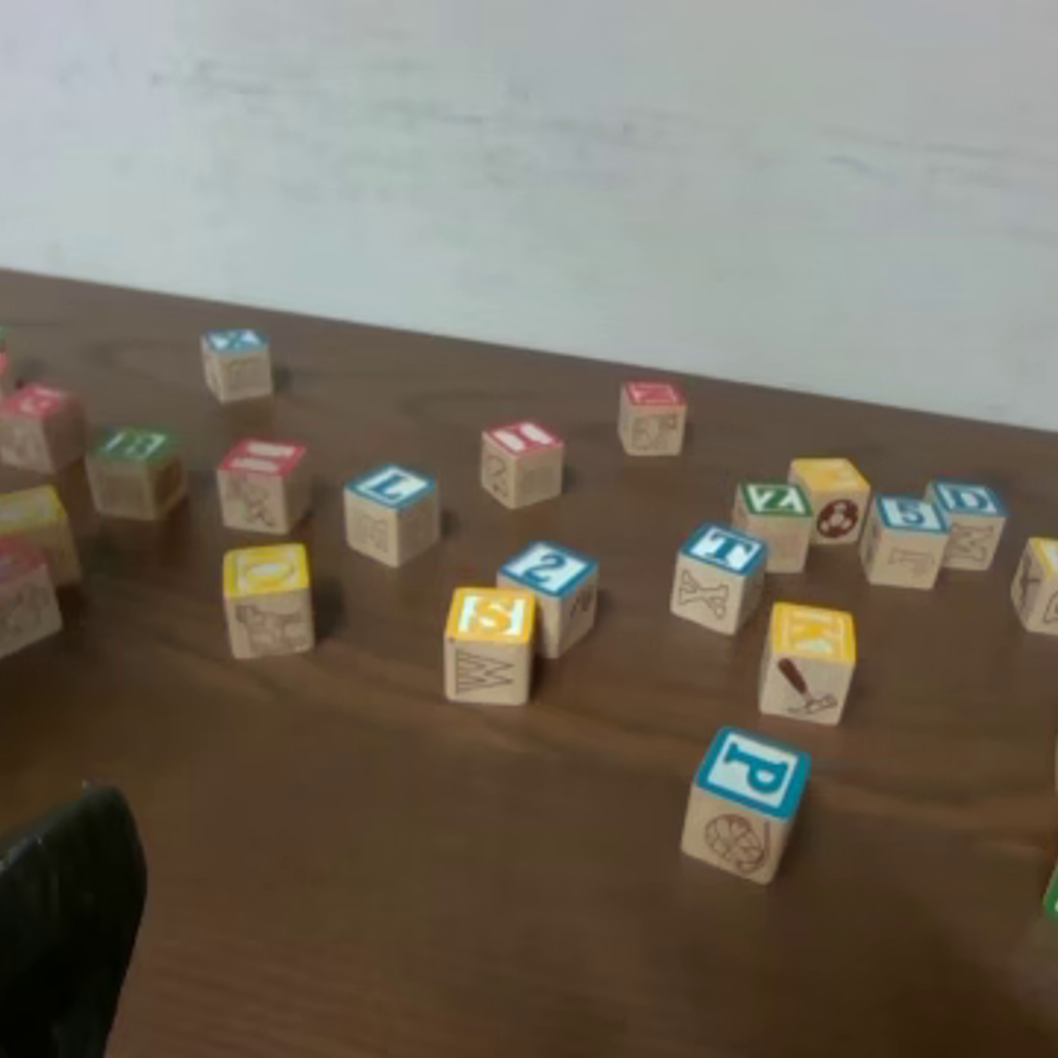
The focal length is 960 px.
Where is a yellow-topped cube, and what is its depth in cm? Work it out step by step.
Pixel: (495, 612)
Edge pixels: (483, 700), (494, 589)
Apparent span = √((494 − 483)² + (700 − 589)²) = 112 px
True span ≈ 4.0 cm
Depth = focal length × true span ÷ apparent span = 960 × 4.0 ÷ 112 = 34.3 cm
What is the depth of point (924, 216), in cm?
54.6
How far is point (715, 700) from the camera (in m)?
0.36
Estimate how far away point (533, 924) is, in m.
0.28
